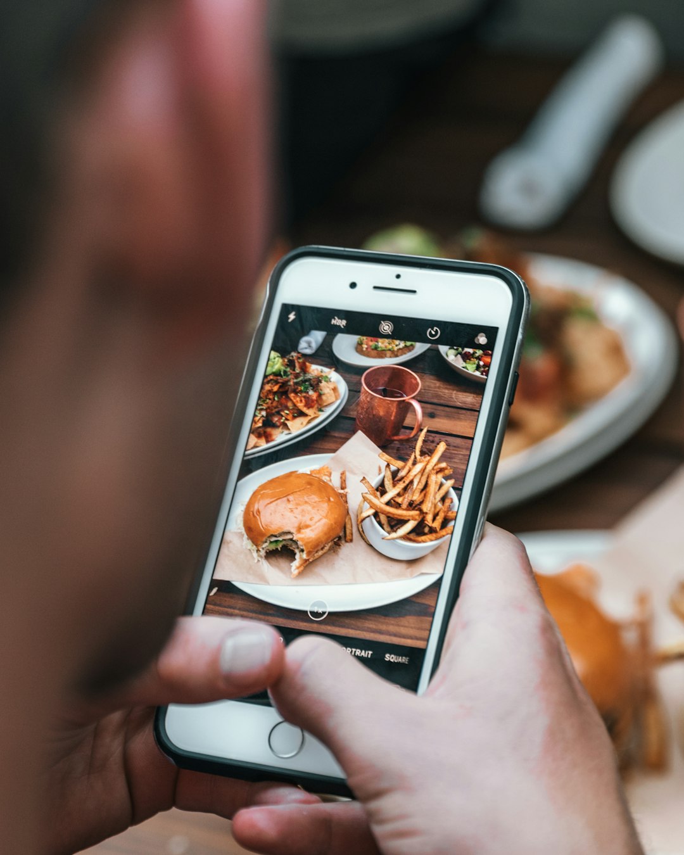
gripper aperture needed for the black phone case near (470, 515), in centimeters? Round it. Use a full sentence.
The true width of the black phone case near (470, 515) is 8cm.
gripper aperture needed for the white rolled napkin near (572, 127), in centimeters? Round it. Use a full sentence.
The true width of the white rolled napkin near (572, 127) is 5cm.
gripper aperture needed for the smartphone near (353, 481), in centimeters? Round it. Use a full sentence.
The true width of the smartphone near (353, 481) is 8cm.
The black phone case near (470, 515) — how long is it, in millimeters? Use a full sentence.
The longest measurement of the black phone case near (470, 515) is around 172mm.
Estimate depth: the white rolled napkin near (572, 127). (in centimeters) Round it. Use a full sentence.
Seen from the camera, the white rolled napkin near (572, 127) lies at a depth of 93cm.
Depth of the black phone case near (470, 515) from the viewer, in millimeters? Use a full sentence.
The camera sees the black phone case near (470, 515) at a depth of 392mm.
